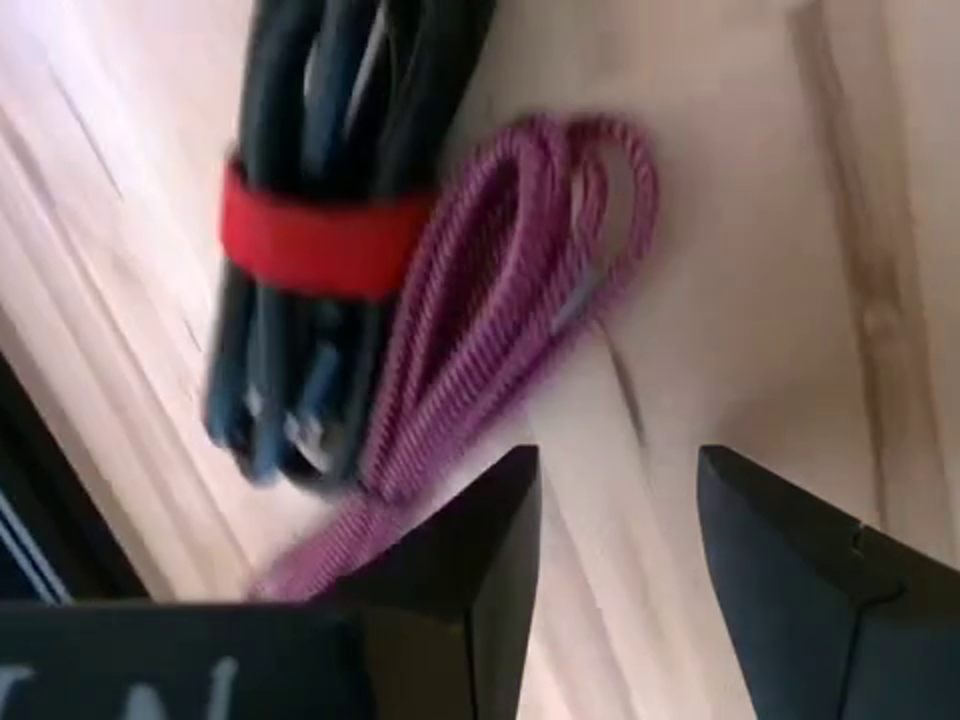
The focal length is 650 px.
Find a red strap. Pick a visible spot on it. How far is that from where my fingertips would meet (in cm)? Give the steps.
Where the fingertips would meet: pixel (625, 479), depth ≈ 11.0 cm
Red strap: pixel (313, 249), depth ≈ 9.7 cm
Forward = object depth - fingertip depth = 9.7 - 11.0 = -1.3 cm
Right of the fingertips ≈ -4.8 cm
Down from the fingertips ≈ -3.7 cm
Straight-line distance = sqrt(forward^2 + right^2 + down^2) = sqrt((-1.3)^2 + (-4.8)^2 + (-3.7)^2) = 6.2 cm
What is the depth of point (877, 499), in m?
0.10
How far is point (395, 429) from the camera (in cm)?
11.6
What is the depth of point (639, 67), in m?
0.09
